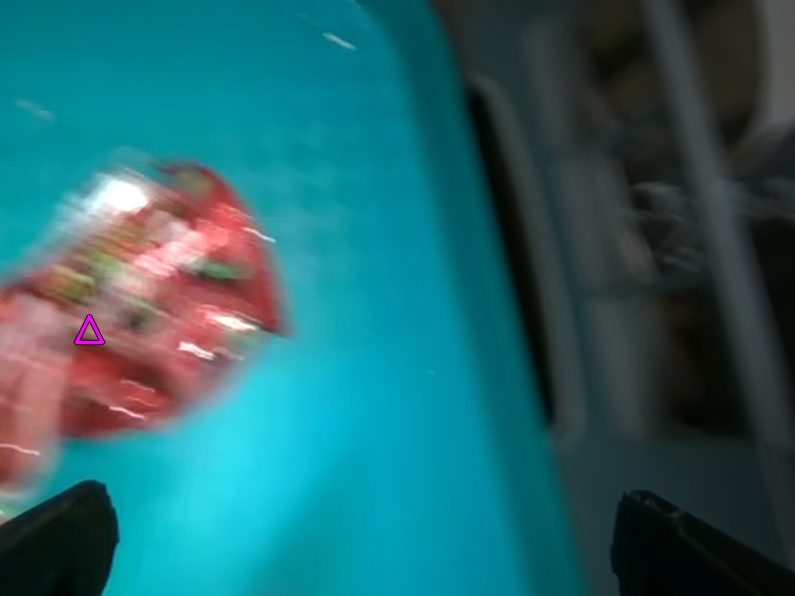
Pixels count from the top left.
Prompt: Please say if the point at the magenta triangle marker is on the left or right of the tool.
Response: left

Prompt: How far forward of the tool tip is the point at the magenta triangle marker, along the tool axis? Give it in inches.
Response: roughly 2.1 in

